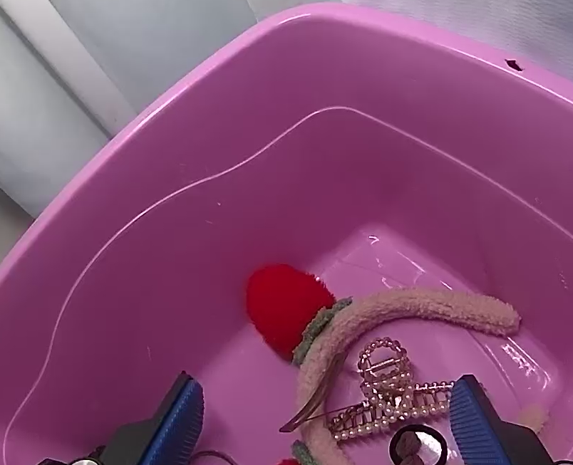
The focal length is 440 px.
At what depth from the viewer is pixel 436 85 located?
18.1 cm

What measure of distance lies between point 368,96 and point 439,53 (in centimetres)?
6.7

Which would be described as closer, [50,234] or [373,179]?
[50,234]

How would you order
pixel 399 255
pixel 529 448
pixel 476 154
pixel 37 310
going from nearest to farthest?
1. pixel 529 448
2. pixel 476 154
3. pixel 37 310
4. pixel 399 255

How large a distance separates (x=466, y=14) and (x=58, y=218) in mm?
212

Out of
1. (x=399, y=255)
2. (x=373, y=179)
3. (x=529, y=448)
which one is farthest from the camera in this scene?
(x=399, y=255)

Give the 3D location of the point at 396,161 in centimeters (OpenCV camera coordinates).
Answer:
(6.5, -4.4, 25.5)

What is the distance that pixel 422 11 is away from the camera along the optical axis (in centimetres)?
17.0

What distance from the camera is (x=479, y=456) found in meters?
0.085

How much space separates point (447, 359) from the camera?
0.270 meters

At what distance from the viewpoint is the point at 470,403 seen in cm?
9.7

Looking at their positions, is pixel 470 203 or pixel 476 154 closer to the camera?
pixel 476 154

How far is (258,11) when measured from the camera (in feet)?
0.910

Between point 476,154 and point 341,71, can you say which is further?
point 341,71

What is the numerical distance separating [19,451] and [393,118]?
1.035 ft

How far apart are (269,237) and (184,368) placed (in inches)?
4.67

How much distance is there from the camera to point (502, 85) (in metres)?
0.149

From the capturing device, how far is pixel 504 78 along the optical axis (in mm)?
146

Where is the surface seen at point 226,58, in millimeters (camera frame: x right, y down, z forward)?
(-33, -92, 217)

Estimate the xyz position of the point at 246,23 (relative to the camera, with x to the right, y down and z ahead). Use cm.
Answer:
(-3.9, -18.8, 36.1)

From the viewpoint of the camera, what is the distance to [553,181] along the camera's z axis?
156 mm

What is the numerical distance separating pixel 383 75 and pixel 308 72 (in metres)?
0.049

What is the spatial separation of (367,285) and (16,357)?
0.248 metres
